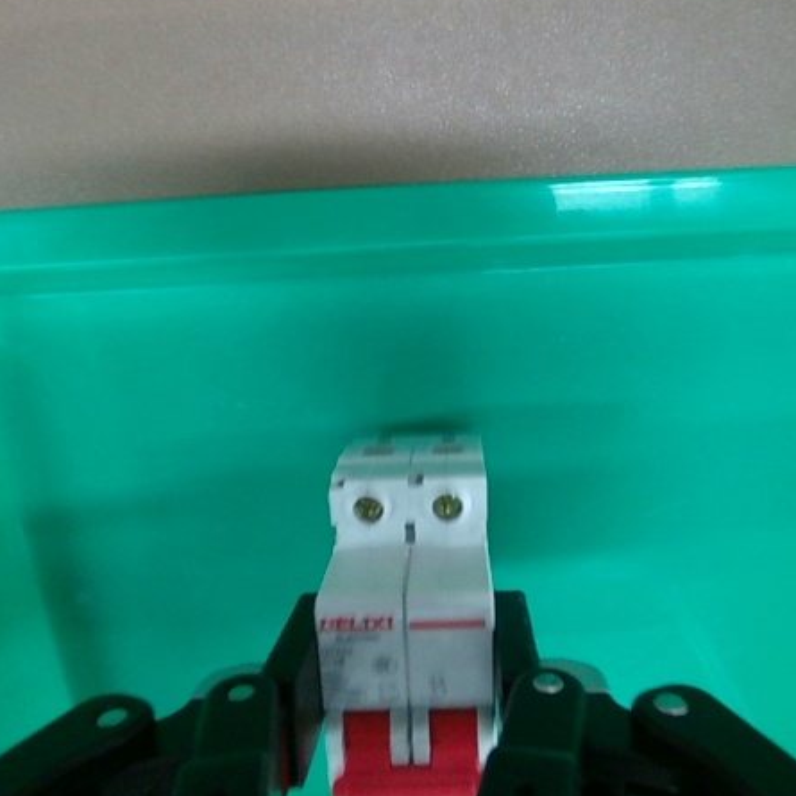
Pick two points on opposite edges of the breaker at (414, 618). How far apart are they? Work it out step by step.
True span ~ 3.7 cm
Opposite edges: (315, 618), (494, 618)
Span in the image = 494 - 315 = 179 px
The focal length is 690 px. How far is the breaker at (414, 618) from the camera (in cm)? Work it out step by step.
Depth = focal length * true span / span in the image = 690 * 3.7 / 179 = 14.3 cm
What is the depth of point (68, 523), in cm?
21.6
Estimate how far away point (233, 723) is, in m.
0.107
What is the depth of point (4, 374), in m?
0.201
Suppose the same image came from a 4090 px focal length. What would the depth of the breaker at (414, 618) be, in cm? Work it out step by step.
Depth = focal length * true span / span in the image = 4090 * 3.7 / 179 = 84.5 cm
